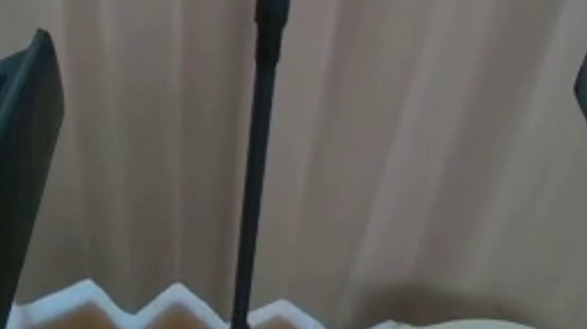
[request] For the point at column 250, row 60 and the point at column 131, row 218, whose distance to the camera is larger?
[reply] point at column 131, row 218
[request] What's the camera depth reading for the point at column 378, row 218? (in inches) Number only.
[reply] 47.6
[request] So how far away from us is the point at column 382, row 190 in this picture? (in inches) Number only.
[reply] 45.9
